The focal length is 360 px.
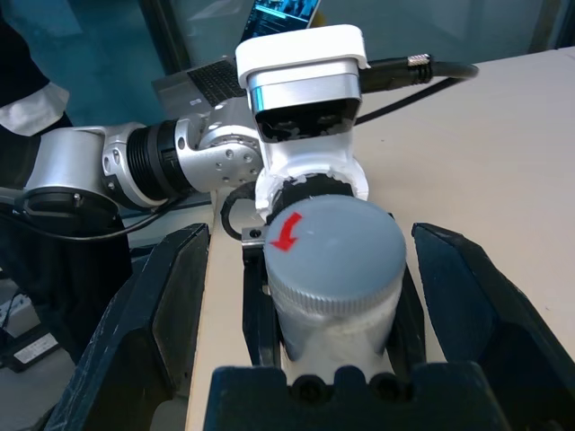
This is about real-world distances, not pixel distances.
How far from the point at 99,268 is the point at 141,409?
895mm

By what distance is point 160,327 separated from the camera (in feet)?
0.262

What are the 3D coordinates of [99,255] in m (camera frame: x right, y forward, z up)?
(-0.445, 0.861, -0.096)

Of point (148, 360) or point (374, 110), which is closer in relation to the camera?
point (148, 360)

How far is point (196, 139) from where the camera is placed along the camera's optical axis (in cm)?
26.1

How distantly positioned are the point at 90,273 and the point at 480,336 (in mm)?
909

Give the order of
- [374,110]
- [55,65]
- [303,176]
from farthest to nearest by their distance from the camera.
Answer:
1. [55,65]
2. [374,110]
3. [303,176]

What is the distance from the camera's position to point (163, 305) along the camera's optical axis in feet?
0.271

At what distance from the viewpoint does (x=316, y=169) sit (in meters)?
0.209

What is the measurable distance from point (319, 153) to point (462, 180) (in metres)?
0.288

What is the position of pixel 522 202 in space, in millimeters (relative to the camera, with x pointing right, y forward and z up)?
(260, 376, 15)

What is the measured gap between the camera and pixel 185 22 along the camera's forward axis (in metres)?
1.134

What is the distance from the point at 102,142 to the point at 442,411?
0.294 m

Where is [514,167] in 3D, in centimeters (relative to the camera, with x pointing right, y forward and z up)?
(28.4, 42.5, 6.0)

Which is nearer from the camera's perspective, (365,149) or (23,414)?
(365,149)

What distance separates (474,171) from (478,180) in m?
0.018

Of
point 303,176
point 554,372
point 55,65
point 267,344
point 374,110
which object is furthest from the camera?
point 55,65

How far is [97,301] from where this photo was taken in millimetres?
879

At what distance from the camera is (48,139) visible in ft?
0.897

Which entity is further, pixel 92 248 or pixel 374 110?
pixel 92 248

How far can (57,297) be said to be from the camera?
31.78 inches

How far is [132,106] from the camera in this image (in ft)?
4.325

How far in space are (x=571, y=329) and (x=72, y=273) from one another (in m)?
0.884
